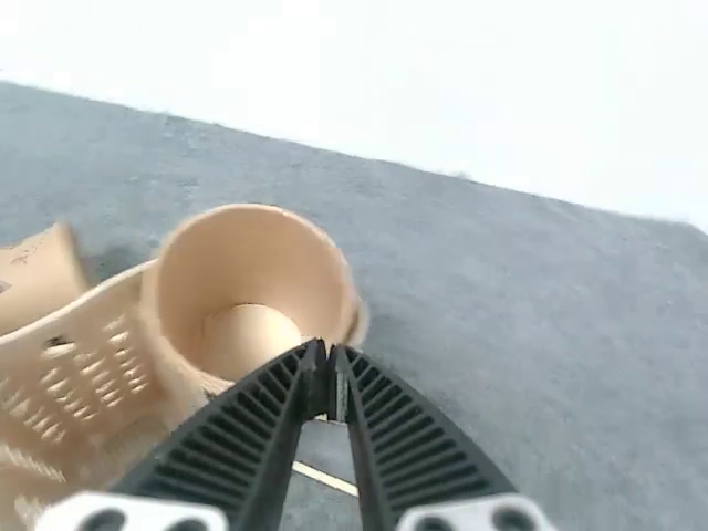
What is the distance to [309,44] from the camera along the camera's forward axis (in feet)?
1.596

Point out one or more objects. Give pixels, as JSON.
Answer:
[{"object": "stacked cups", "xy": [249, 283]}]

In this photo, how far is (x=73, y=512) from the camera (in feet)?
0.235

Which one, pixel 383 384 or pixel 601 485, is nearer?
pixel 383 384

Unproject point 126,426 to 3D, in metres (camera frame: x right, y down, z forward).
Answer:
(-0.144, 0.107, 0.326)

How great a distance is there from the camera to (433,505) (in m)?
0.080

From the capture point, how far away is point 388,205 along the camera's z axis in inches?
19.44

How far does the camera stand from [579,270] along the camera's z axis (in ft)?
1.571

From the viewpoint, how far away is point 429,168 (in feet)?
1.904

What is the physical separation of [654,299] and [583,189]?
0.157m

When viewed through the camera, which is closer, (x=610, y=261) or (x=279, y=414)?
(x=279, y=414)

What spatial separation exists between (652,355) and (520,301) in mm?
118

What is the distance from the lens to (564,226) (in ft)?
1.689

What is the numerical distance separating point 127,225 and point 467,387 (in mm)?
314

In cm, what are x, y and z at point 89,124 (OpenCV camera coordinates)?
(-26.1, -13.7, 50.8)

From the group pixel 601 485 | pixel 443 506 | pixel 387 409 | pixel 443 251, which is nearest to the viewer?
pixel 443 506

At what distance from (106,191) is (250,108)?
0.177m

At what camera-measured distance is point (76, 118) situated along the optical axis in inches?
20.05
